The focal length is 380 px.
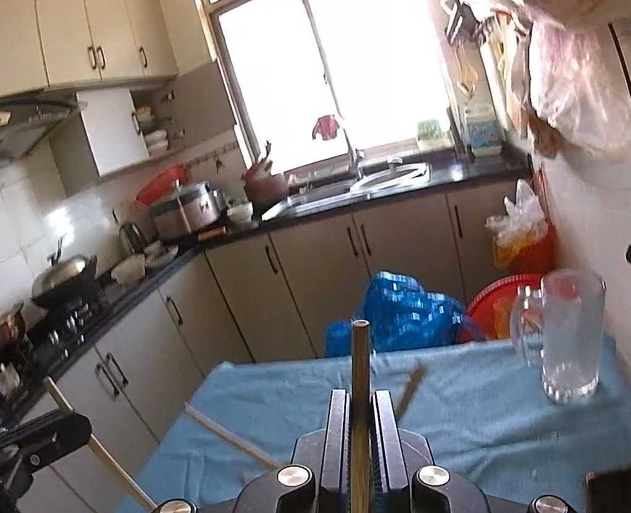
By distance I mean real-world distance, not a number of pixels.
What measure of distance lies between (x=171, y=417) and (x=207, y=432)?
0.904 metres

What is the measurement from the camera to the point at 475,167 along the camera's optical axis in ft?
4.586

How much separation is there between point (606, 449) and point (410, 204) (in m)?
1.169

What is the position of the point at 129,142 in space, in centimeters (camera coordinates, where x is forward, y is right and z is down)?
(167.1, -92.7, -58.5)

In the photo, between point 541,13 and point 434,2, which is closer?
point 541,13

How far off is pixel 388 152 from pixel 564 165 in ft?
3.789

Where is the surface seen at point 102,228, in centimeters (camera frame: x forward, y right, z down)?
(178.0, -112.8, -17.8)

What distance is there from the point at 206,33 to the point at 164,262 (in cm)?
134.0

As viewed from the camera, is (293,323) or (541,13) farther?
(293,323)

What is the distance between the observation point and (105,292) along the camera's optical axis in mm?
1442

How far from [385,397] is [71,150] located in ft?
6.156

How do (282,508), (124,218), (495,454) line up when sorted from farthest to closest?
(124,218), (495,454), (282,508)

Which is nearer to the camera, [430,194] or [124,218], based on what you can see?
[430,194]

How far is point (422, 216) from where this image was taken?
4.540 ft

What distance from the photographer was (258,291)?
1722 millimetres

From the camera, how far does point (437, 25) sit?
152.8 cm

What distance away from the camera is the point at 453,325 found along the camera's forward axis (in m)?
0.776

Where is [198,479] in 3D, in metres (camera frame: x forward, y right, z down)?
(0.451, -0.175, 0.307)

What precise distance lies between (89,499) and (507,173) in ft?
5.872

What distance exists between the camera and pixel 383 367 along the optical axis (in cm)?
57.1

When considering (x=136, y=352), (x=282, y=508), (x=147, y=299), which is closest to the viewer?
(x=282, y=508)

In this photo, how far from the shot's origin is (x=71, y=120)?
1.401 m

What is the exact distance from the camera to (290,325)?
1.755 m
